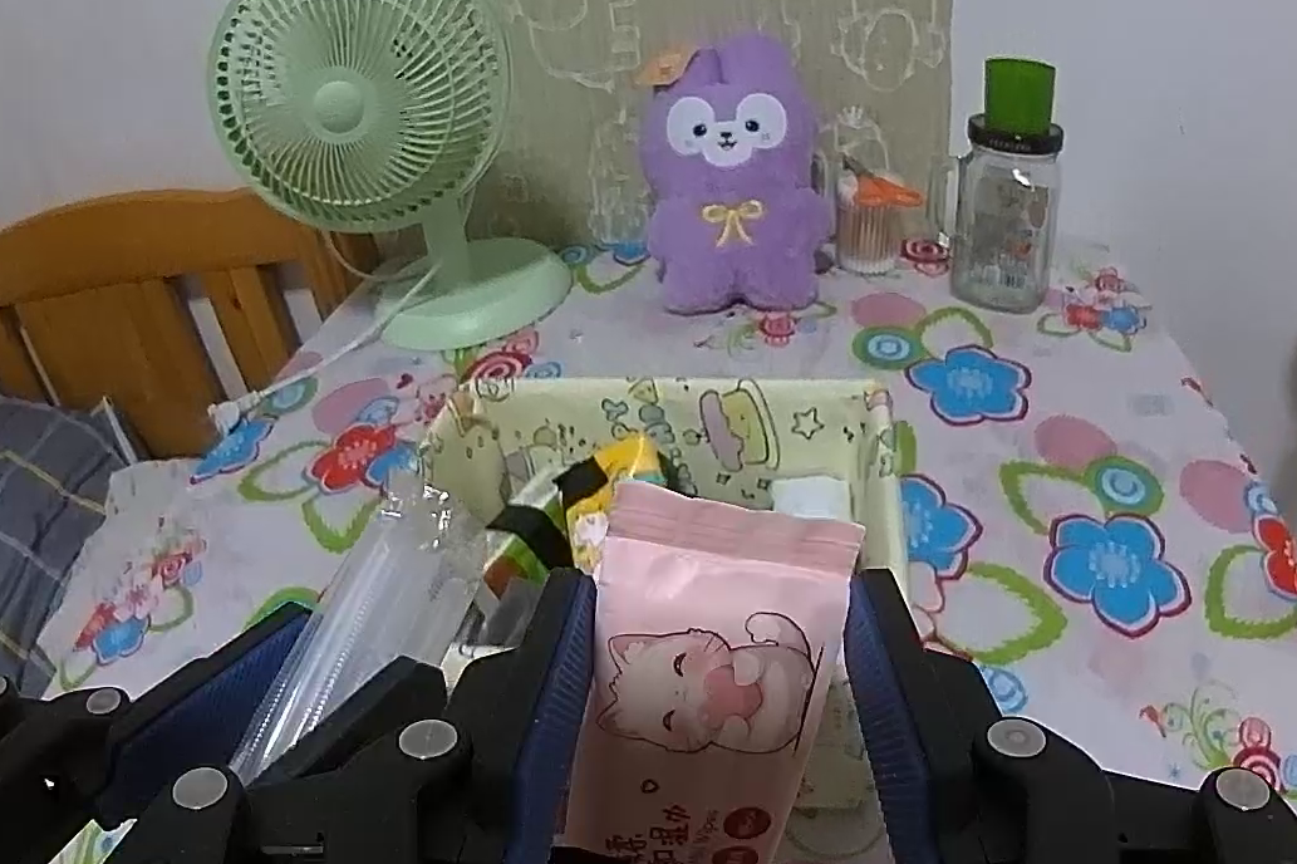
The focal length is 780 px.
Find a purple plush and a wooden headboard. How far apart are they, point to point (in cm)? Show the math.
Purple plush: pixel (736, 230), depth ≈ 55.0 cm
Wooden headboard: pixel (80, 293), depth ≈ 74.3 cm
Offset in the image plane ≈ 84.0 cm
Depth offset = 74.3 − 55.0 = 19.3 cm
Straight-line distance = √(offset in the image plane² + depth offset²) = √(84.0² + 19.3²) = 86.2 cm
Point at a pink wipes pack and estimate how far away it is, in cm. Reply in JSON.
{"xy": [722, 604], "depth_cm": 11.5}
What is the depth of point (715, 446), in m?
0.346
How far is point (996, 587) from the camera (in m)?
0.349
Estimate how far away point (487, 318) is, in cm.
57.1
